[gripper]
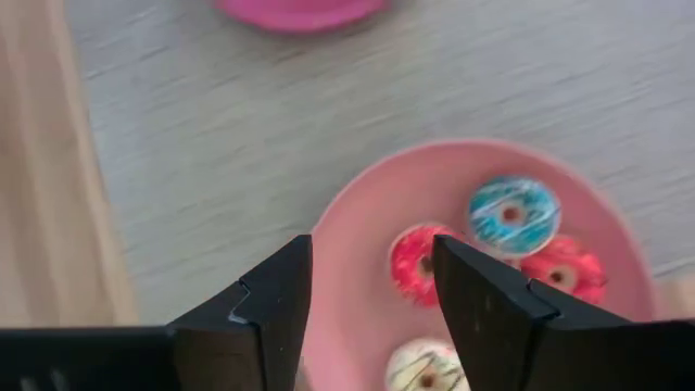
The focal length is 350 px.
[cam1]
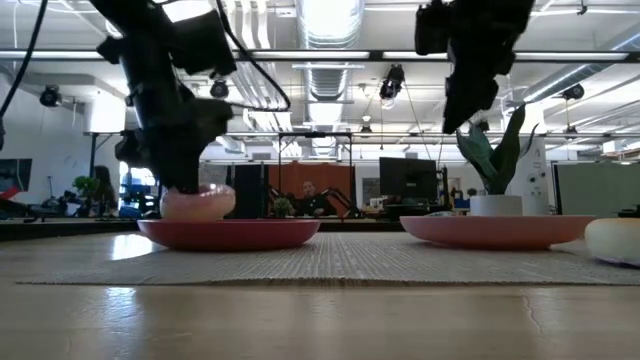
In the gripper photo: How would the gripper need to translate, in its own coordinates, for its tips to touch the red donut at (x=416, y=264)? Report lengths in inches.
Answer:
1.2 inches to the right, 2.2 inches down and 3.4 inches forward.
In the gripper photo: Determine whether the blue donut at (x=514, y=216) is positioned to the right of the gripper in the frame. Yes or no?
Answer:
Yes.
